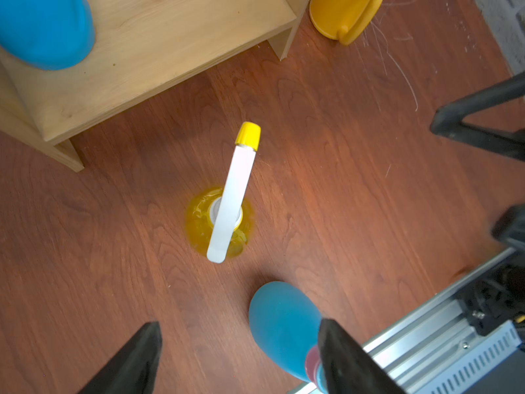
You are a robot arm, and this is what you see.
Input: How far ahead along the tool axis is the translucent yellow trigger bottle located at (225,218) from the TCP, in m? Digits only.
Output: 0.067
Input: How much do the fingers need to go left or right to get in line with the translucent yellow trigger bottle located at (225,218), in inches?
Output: left: 0.4
